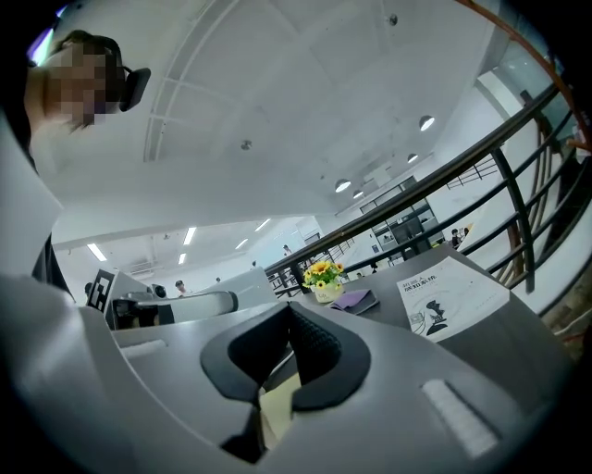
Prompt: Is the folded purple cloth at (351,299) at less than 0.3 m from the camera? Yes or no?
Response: No

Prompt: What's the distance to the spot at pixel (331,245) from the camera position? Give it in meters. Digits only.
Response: 0.81

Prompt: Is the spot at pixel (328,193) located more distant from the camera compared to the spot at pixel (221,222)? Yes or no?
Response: Yes

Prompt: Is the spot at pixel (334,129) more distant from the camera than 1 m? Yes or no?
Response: Yes

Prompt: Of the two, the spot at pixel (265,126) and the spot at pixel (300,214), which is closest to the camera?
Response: spot at pixel (265,126)

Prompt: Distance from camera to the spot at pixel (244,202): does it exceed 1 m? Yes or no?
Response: Yes

